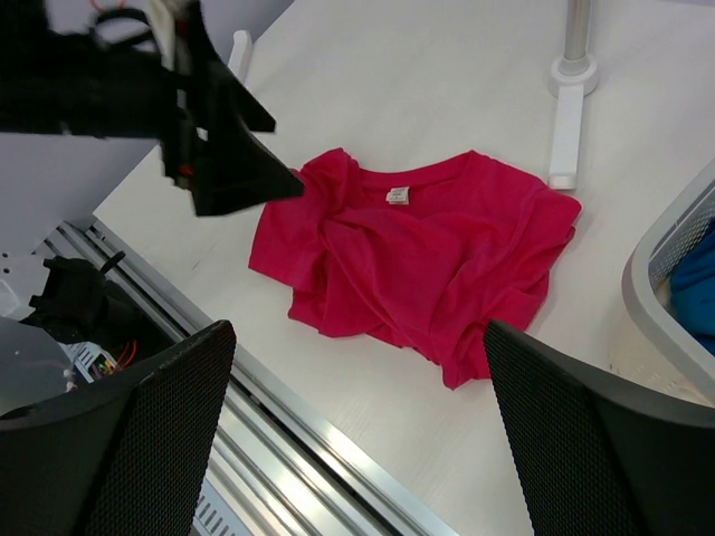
Q1. If a spotlight crossed the photo starting at the left edge, would it light the basket at (676,367) after or before lighting the centre?
A1. after

Q2. Assuming x increases rightward, does the basket at (676,367) have a larger x-coordinate than the image's centre pixel?
A2. yes

Q3. Which half of the photo, right or left, would you crop off to keep the part of the blue garment at (694,276)?
A3. left

Q4. Bucketing x into two bins where bin 0 is the left half, which does the part of the blue garment at (694,276) fall in, column 0 or column 1?
A4. column 1

